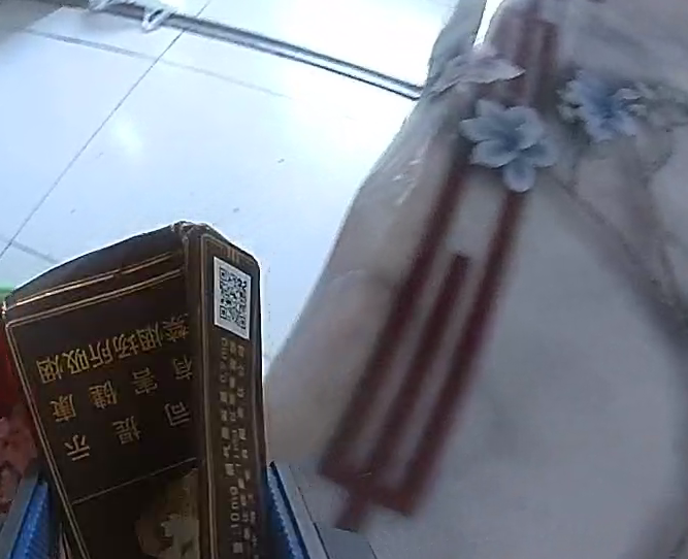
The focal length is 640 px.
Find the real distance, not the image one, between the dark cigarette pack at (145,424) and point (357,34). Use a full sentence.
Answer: The distance separating the dark cigarette pack at (145,424) and point (357,34) is roughly 1.59 metres.
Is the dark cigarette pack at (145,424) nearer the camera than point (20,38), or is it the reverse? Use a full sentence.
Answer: When the dark cigarette pack at (145,424) and point (20,38) are compared by distance to the camera, the closer is the dark cigarette pack at (145,424).
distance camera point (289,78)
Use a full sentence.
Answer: From the lens, point (289,78) is about 1.43 metres away.
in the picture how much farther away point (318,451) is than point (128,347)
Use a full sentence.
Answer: The extra depth of point (318,451) over point (128,347) is 0.14 metres.
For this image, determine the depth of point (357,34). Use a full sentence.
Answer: Measured from the camera, point (357,34) is 1.55 metres away.
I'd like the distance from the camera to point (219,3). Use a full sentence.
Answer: In this image, the depth of point (219,3) is roughly 1.56 metres.
